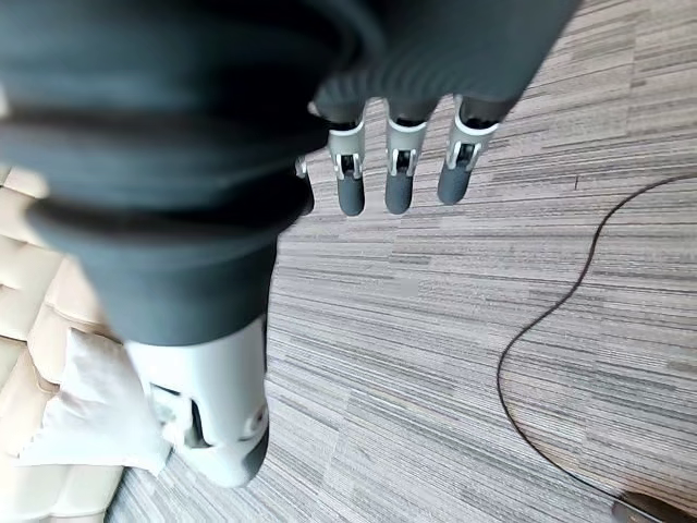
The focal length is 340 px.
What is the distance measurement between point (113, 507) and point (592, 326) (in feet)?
4.758

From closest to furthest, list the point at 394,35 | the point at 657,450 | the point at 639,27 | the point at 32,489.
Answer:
the point at 394,35
the point at 657,450
the point at 639,27
the point at 32,489

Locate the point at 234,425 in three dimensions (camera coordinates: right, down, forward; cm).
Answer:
(-2.0, 3.0, 7.1)

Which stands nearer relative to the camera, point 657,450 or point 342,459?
point 657,450

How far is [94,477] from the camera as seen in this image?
1139mm

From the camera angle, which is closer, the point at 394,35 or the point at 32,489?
the point at 394,35

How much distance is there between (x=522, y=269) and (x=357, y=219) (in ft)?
1.449

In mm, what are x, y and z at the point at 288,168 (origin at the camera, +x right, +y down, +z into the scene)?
(-8, -19, 59)

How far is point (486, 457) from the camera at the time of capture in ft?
1.880

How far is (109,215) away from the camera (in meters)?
0.045

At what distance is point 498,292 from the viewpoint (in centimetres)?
64.9

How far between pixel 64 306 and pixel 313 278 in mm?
793

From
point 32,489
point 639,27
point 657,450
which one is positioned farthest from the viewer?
point 32,489

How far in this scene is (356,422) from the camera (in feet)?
2.427

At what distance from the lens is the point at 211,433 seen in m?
0.070

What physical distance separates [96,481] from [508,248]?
1427mm

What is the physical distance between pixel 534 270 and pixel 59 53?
0.704 m

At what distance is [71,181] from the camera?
0.143 feet

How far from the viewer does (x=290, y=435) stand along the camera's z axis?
0.833 meters

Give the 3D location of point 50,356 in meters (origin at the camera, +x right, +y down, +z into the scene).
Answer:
(-0.861, 0.240, 1.050)

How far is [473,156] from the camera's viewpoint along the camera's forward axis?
0.490 feet

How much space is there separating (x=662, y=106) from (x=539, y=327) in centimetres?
42.8
